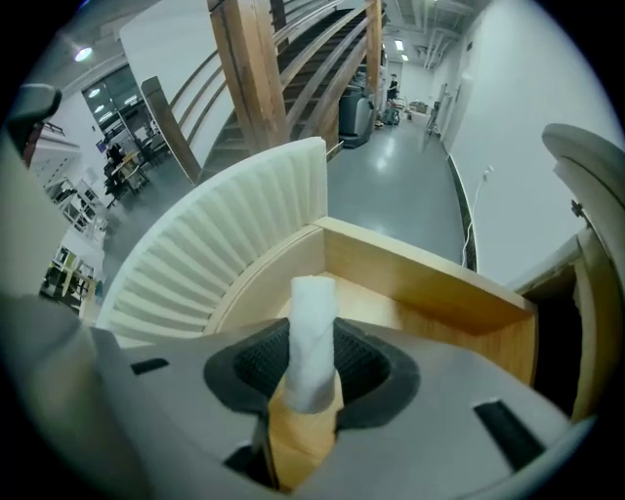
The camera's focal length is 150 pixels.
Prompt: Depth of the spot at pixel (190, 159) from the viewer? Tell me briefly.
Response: About 122.2 centimeters.

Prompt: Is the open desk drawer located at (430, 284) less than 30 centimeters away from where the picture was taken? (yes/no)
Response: yes

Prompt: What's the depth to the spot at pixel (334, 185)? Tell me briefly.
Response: Maybe 116.9 centimeters.

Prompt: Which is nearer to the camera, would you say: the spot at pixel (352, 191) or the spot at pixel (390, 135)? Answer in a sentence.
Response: The spot at pixel (352, 191) is closer to the camera.

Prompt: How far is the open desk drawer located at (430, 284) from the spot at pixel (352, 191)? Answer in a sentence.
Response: They're about 111.7 centimeters apart.

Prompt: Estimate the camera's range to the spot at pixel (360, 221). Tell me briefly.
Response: About 94.3 centimeters from the camera.

